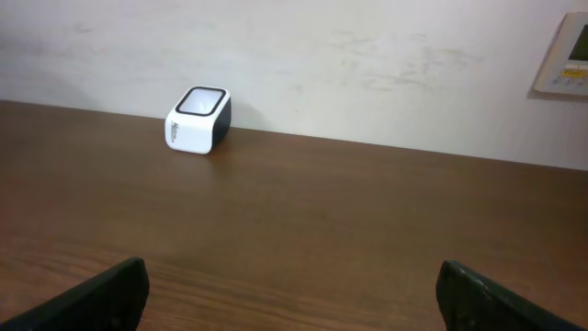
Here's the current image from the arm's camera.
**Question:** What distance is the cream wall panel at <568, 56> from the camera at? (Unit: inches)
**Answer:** 18.8 inches

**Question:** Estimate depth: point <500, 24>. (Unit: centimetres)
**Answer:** 48.4 centimetres

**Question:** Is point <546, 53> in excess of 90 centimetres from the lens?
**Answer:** No

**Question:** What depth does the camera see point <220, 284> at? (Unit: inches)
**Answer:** 11.7 inches

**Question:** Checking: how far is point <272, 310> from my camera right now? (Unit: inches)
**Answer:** 10.8 inches

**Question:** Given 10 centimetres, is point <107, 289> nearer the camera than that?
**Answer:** Yes

